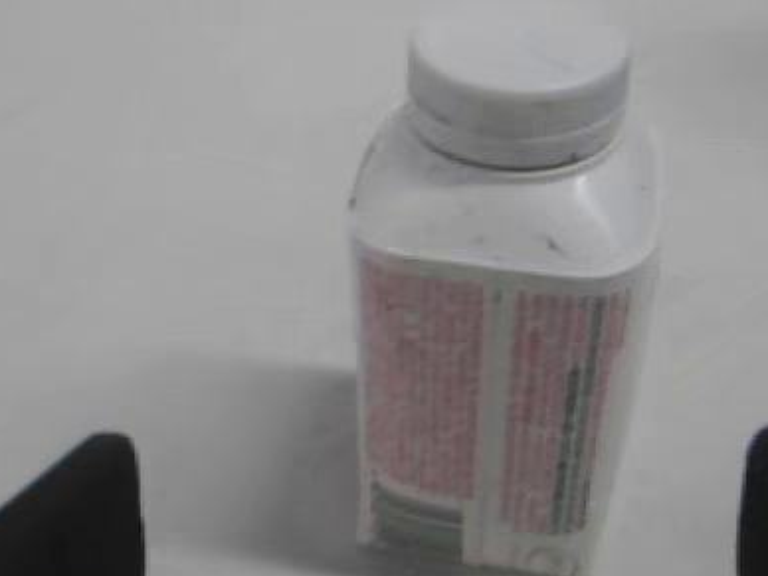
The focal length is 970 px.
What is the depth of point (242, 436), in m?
0.256
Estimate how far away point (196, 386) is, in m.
0.270
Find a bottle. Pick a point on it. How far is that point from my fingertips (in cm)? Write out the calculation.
Where the fingertips would meet: at (438, 471), depth: about 12.0 cm
Bottle: at (503, 347), depth: about 17.3 cm
Ahead = object depth - fingertip depth = 17.3 - 12.0 = 5.3 cm
Right of the fingertips: about 1.3 cm
Down from the fingertips: about -0.8 cm
Distance = sqrt(ahead^2 + right^2 + down^2) = sqrt(5.3^2 + 1.3^2 + (-0.8)^2) = 5.5 cm
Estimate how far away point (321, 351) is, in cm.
28.3
